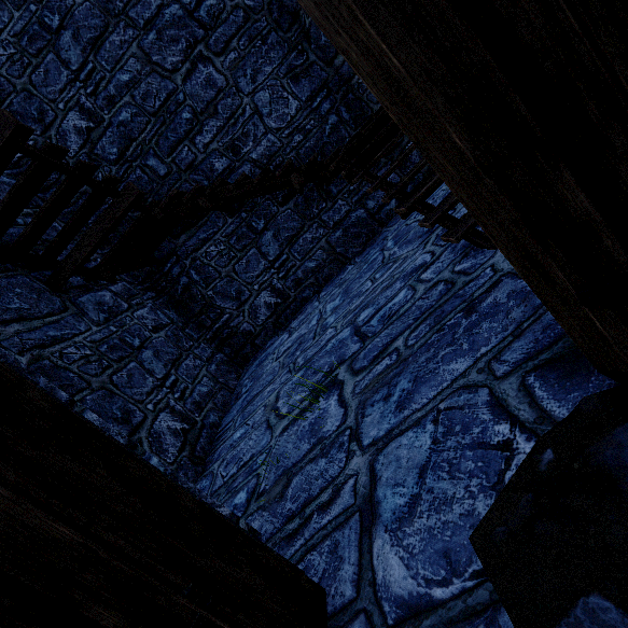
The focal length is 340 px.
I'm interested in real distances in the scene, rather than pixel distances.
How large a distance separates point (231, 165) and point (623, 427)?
7.58 meters

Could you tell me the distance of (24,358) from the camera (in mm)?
4125

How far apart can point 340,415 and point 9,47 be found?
359 inches

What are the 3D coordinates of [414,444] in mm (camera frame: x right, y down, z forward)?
(596, 775, 2012)

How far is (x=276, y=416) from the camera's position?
415 centimetres

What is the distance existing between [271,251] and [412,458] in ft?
21.1

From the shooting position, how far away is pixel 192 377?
250 inches

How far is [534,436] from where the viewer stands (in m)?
1.47

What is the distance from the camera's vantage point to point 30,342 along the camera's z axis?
4.36m

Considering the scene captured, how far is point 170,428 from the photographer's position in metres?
5.01

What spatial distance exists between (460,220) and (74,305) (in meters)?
5.60

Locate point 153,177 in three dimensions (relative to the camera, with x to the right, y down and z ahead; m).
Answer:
(-3.33, -2.84, 7.33)

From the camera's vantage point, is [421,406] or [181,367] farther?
[181,367]

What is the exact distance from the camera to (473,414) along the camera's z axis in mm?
1832

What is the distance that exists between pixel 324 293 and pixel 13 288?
16.4 ft

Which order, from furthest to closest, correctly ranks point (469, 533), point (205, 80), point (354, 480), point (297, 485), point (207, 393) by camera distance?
point (205, 80) > point (207, 393) > point (297, 485) > point (354, 480) > point (469, 533)

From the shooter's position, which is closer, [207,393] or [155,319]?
[207,393]

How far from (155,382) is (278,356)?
2069 millimetres

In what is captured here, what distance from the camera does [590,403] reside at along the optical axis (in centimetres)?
139

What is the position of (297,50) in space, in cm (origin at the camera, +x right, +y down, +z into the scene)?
(-30, -513, 680)

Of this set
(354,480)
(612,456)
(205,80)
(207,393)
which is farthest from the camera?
(205,80)

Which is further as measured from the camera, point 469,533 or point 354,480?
point 354,480

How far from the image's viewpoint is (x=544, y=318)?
6.37ft
